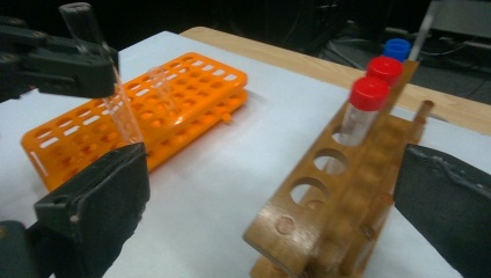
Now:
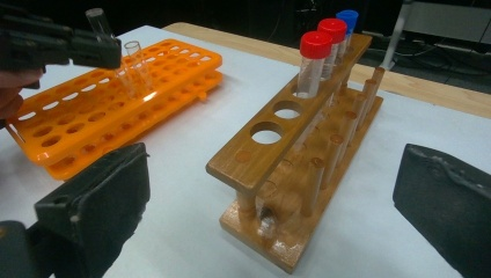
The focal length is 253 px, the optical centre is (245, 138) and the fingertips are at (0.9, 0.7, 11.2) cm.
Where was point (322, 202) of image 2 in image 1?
[364, 258]
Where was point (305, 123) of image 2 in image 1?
[351, 179]
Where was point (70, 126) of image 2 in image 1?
[93, 155]
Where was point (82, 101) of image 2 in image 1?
[104, 125]
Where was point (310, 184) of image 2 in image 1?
[354, 250]
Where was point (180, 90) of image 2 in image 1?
[204, 113]
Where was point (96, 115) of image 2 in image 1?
[119, 142]
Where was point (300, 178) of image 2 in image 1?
[337, 225]
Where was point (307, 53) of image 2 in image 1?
[358, 104]
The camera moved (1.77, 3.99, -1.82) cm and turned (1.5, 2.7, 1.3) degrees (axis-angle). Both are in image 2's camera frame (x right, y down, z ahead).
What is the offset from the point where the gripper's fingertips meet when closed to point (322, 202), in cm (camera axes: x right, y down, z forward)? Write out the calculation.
Match in image 1: (364, 258)
Lens distortion: small
Corrected for the turn = (364, 258) rotated by (-1.5, -2.7, -1.3) degrees = (354, 261)
Parallax in y = 261 − 202 = 59 px
Pixels from centre = 261 − 138 = 123 px
Depth = (focal length × move down − pixels from centre × move ahead) ÷ parallax = (253 × 3.99 − 123 × (-1.82)) ÷ 59 = (1009.47 − (-223.86)) ÷ 59 = 1233.33 ÷ 59 = 20.9 cm
Right of the camera = (x − centre x) × depth ÷ focal length = (322 − 245) × 20.9 ÷ 253 = 6.4 cm
Down from the camera = (y − centre y) × depth ÷ focal length = (202 − 138) × 20.9 ÷ 253 = 5.3 cm
From the fingertips = (right, down, depth) − fingertips = (6.4, 5.3, 20.9) − (0.9, 0.7, 11.2) = (5.5, 4.6, 9.7) cm
Between the fingers? no
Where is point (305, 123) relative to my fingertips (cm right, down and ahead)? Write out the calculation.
Match in image 1: (351, 179)
Lens distortion: small
Corrected for the turn = (351, 179) rotated by (-1.5, -2.7, -1.3) degrees = (339, 183)
Parallax in y = 183 − 123 = 60 px
Pixels from centre = 183 − 138 = 45 px
Depth = (focal length × move down − pixels from centre × move ahead) ÷ parallax = (253 × 3.99 − 45 × (-1.82)) ÷ 60 = (1009.47 − (-81.9)) ÷ 60 = 1091.37 ÷ 60 = 18.2 cm
Right of the camera = (x − centre x) × depth ÷ focal length = (305 − 245) × 18.2 ÷ 253 = 4.3 cm
Down from the camera = (y − centre y) × depth ÷ focal length = (123 − 138) × 18.2 ÷ 253 = -1.1 cm
From the fingertips = (right, down, depth) − fingertips = (4.3, -1.1, 18.2) − (0.9, 0.7, 11.2) = (3.4, -1.8, 7.0) cm
Between the fingers? no
